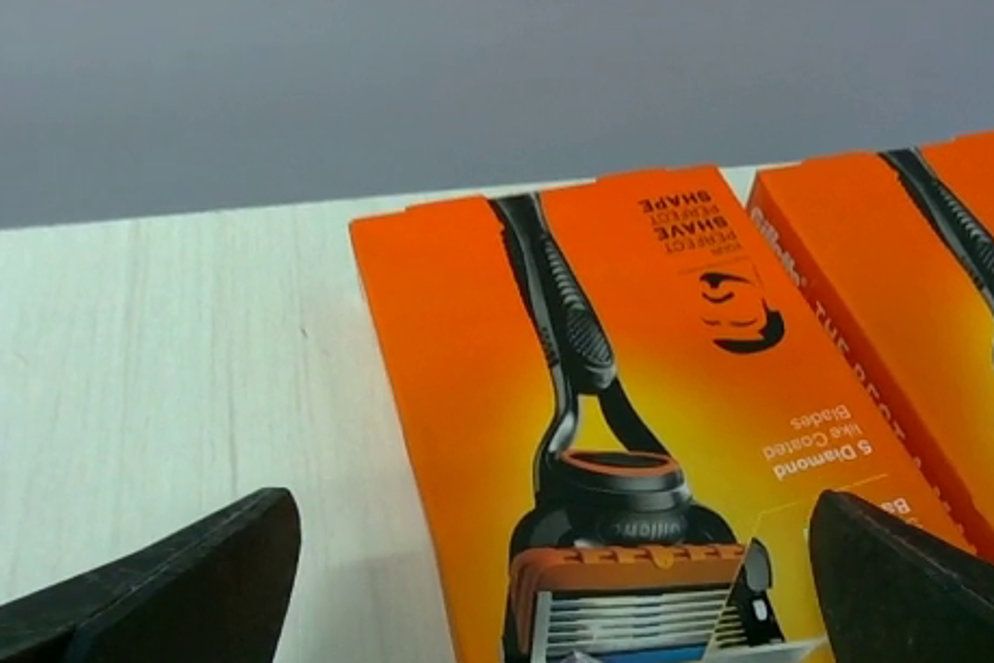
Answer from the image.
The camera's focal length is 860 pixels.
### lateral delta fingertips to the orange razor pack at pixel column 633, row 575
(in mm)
17mm to the right

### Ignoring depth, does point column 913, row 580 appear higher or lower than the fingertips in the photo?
lower

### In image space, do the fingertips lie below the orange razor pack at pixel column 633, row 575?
no

